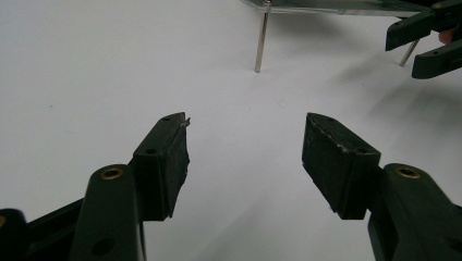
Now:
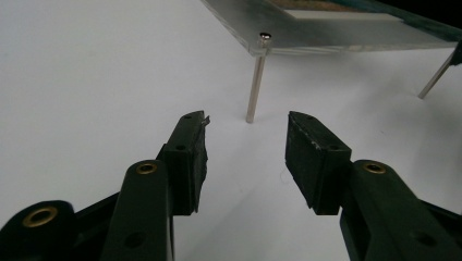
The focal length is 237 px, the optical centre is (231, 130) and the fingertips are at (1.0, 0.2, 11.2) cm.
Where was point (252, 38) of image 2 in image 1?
[256, 0]
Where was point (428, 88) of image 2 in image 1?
[406, 57]
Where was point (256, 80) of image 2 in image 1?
[262, 32]
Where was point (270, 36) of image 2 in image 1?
[271, 1]
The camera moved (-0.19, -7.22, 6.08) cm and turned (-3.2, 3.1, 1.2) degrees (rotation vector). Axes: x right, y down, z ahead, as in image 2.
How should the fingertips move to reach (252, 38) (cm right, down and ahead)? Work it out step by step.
Match in image 1: (256, 0)
Lens distortion: small
Corrected for the turn = (256, 0) rotated by (3.2, -3.1, -1.2) degrees = (241, -18)
Disparity in y = -18 - 38 = -56 px
Pixels from centre = -18 - 130 = -148 px
Depth = (focal length * move down - pixels from centre * move ahead) / disparity = (237 * (-7.22) - (-148) * 6.08) / (-56) = (-1711.14 - (-899.84)) / (-56) = -811.3 / (-56) = 14.5 cm
Right of the camera = (x - centre x) * depth / focal length = (252 - 231) * 14.5 / 237 = 1.3 cm
Down from the camera = (y - centre y) * depth / focal length = (38 - 130) * 14.5 / 237 = -5.6 cm
Offset = (right, down, depth) - fingertips = (1.3, -5.6, 14.5) - (1.0, 0.2, 11.2) = (0.3, -5.8, 3.3) cm
Would the fingertips close on that exact spot? no
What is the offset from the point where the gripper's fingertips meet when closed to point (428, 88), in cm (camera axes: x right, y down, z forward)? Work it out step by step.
Match in image 1: (406, 57)
Lens distortion: small
Corrected for the turn = (406, 57) rotated by (3.2, -3.1, -1.2) degrees = (388, 42)
Disparity in y = 42 - 88 = -46 px
Pixels from centre = 42 - 130 = -88 px
Depth = (focal length * move down - pixels from centre * move ahead) / disparity = (237 * (-7.22) - (-88) * 6.08) / (-46) = (-1711.14 - (-535.04)) / (-46) = -1176.1 / (-46) = 25.6 cm
Right of the camera ~ 21.6 cm
Down from the camera ~ -4.6 cm
Offset = (right, down, depth) - fingertips = (21.6, -4.6, 25.6) - (1.0, 0.2, 11.2) = (20.6, -4.8, 14.4) cm
Would the fingertips close on that exact spot? no
